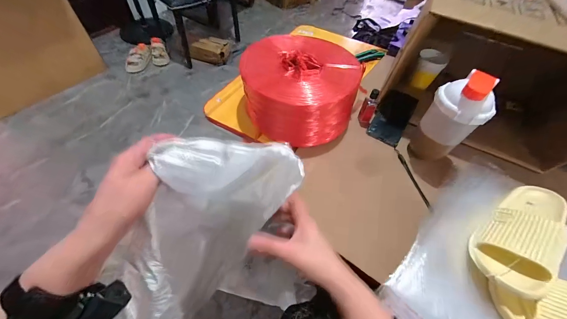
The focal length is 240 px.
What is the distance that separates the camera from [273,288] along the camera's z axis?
3.229 feet

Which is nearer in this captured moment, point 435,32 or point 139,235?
point 139,235

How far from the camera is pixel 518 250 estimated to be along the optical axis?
377 mm

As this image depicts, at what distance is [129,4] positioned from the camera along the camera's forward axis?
2.128 meters

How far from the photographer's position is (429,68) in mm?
636

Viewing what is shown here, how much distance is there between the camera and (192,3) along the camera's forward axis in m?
1.649

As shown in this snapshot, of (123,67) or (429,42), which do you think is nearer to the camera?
(429,42)

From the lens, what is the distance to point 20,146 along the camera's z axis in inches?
51.40

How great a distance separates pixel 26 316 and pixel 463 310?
541 millimetres

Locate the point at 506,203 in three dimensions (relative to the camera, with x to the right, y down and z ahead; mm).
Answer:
(459, 90, 502)

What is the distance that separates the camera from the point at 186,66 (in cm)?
186.5

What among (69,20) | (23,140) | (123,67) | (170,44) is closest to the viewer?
(23,140)

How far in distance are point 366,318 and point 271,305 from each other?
81.0 centimetres

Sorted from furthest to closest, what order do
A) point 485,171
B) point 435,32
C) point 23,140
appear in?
1. point 23,140
2. point 435,32
3. point 485,171

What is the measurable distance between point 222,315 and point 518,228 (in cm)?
91.6

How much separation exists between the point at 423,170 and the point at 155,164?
0.526 m

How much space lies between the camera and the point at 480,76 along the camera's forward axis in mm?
416

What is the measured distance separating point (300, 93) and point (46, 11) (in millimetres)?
1797

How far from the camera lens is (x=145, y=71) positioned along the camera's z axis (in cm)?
180.7

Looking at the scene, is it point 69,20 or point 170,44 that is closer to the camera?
point 69,20

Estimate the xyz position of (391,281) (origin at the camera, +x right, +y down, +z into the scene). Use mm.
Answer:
(174, 196, 392)

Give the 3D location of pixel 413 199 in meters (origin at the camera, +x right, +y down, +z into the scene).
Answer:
(0.264, 0.080, 0.495)

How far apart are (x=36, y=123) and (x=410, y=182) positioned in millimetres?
1865
